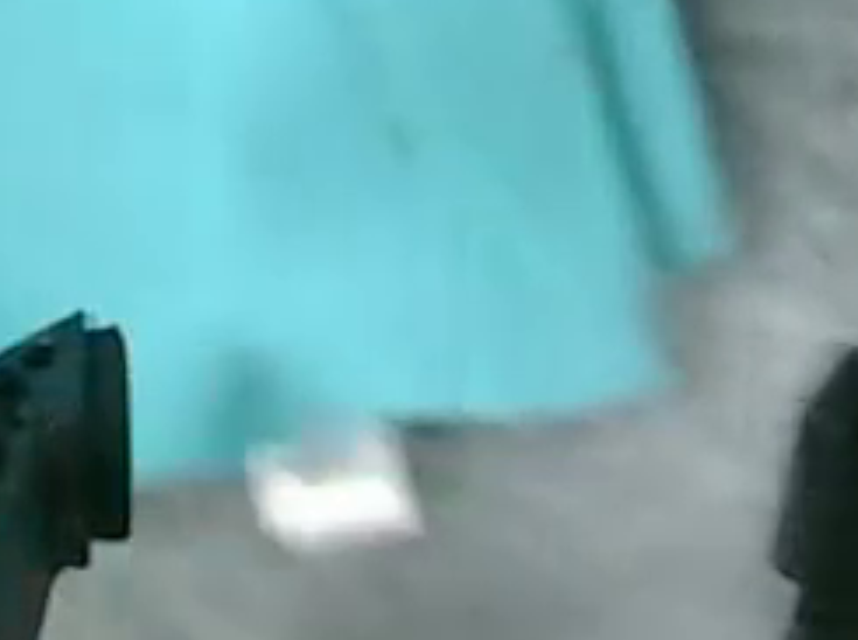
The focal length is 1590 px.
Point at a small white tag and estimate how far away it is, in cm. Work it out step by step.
Pixel: (327, 491)
Endpoints: (256, 505), (411, 479)
Apparent span = sqrt((411 - 256)^2 + (505 - 479)^2) = 157 px
Physical span: about 1.7 cm
Distance from the camera = focal length * physical span / apparent span = 1590 * 1.7 / 157 = 17.2 cm
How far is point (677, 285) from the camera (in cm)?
15.8
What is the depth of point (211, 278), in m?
0.161
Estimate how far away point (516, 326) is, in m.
0.156
